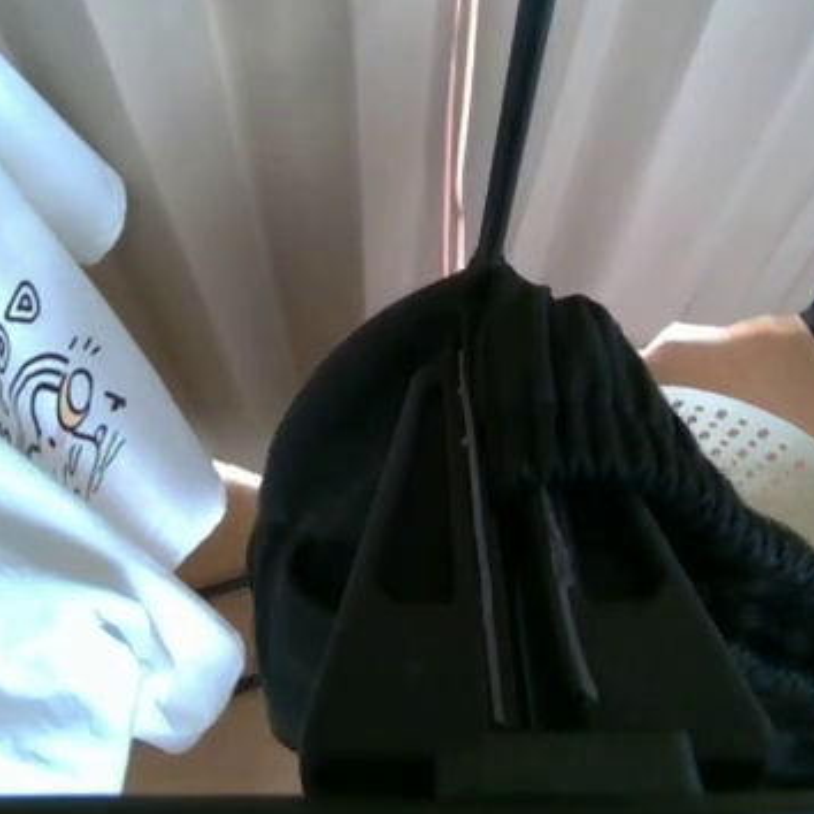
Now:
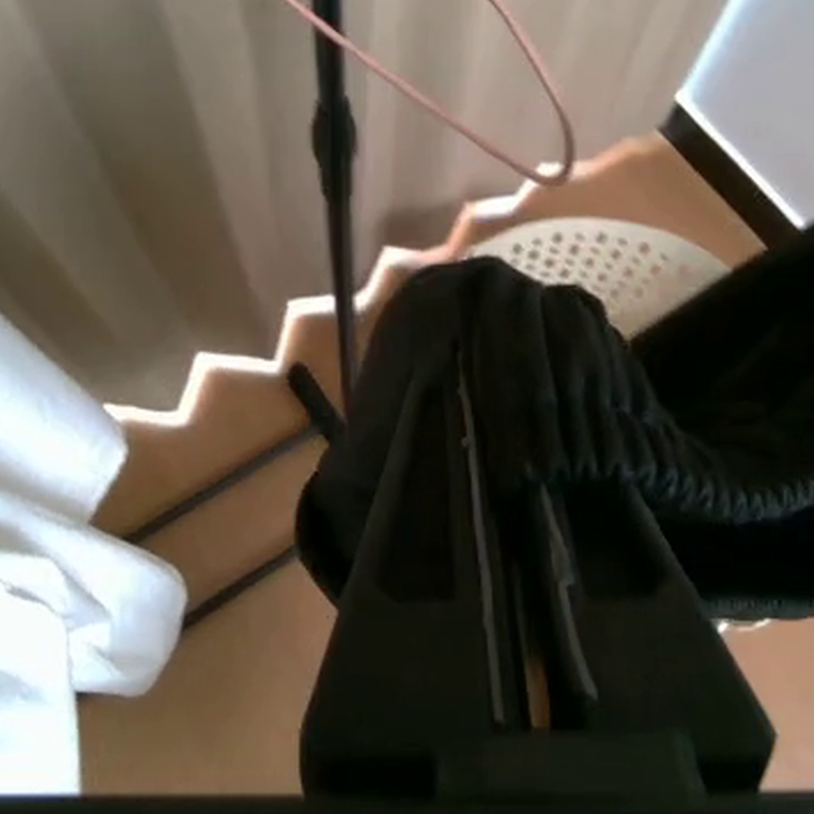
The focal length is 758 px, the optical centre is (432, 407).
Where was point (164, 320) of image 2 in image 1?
[288, 396]
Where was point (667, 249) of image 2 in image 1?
[787, 439]
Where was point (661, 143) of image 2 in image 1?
[800, 329]
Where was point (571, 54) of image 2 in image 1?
[720, 229]
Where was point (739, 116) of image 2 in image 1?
out of view
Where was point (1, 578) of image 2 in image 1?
[100, 612]
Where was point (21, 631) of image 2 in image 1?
[106, 666]
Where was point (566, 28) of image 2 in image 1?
[720, 206]
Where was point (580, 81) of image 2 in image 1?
[725, 254]
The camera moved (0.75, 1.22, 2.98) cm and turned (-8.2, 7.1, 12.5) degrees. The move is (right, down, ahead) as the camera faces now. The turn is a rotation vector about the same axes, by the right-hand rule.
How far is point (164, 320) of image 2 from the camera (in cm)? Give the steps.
Same point in image 1: (288, 396)
Lens distortion: small
Corrected for the turn = (288, 396) rotated by (8.2, -7.1, -12.5) degrees = (176, 329)
Parallax in x = 176 - 164 = 12 px
Pixels from centre = 176 - 432 = -256 px
Depth = (focal length * move right - pixels from centre * move ahead) / parallax = (758 * 0.75 - (-256) * 2.98) / 12 = (568.5 - (-762.88)) / 12 = 1331.38 / 12 = 110.9 cm
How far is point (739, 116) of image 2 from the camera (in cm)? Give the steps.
Same point in image 1: out of view, so can't triangulate
Depth ~ 146.9 cm
